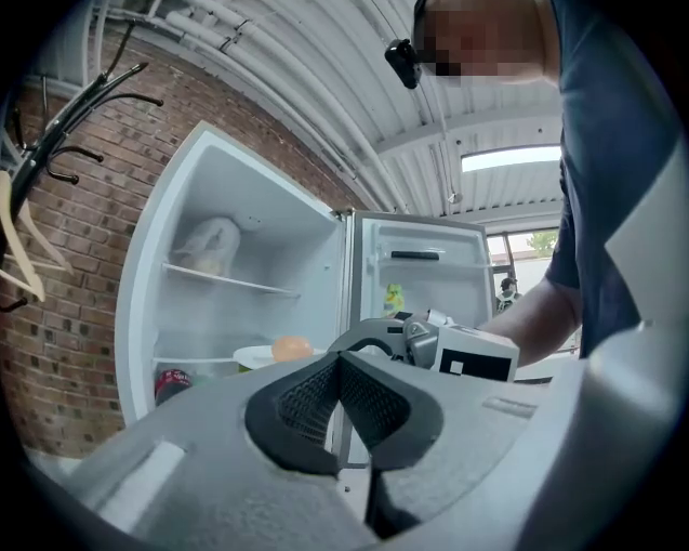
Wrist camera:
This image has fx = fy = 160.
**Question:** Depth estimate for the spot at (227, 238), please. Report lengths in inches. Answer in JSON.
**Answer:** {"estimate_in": 16.9}

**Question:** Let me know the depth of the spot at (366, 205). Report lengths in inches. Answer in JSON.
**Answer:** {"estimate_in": 85.8}

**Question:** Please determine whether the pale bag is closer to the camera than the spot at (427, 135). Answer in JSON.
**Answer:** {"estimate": true}

